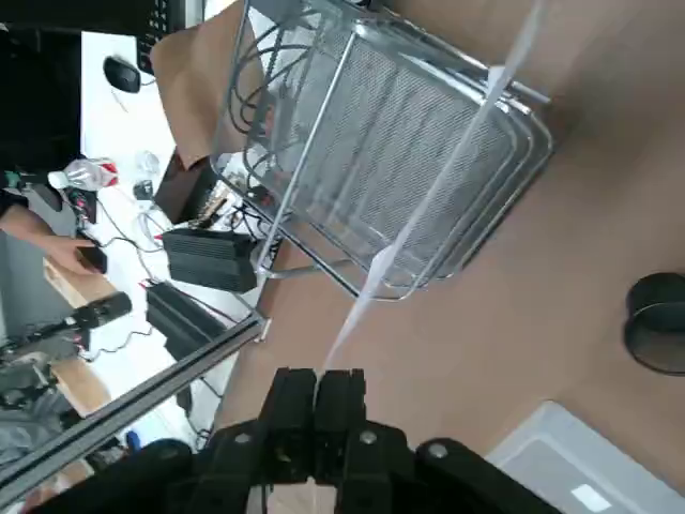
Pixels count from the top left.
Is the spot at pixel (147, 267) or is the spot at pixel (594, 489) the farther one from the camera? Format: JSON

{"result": "spot at pixel (147, 267)"}

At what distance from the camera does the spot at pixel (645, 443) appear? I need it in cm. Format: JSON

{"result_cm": 58.5}

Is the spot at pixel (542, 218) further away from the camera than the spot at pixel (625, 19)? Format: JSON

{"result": true}

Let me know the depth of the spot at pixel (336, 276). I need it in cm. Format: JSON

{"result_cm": 53.7}

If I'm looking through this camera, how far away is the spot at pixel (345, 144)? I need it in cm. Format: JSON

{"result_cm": 51.4}

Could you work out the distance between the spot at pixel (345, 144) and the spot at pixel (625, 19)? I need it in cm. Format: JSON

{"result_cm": 33.4}

